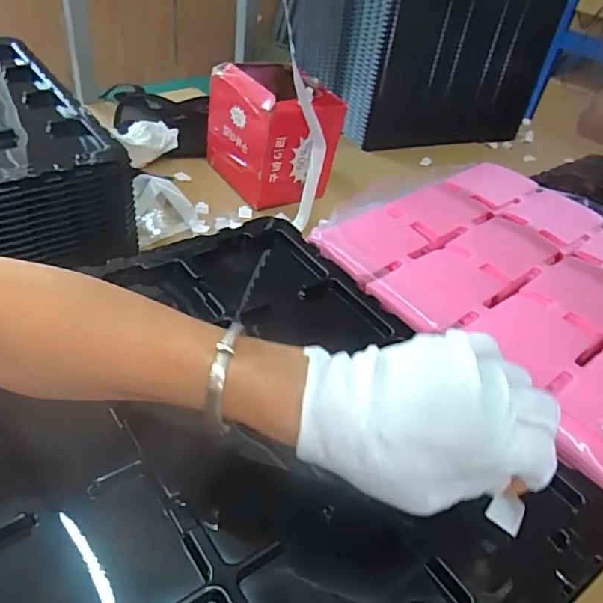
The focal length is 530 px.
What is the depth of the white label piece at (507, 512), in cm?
27.9
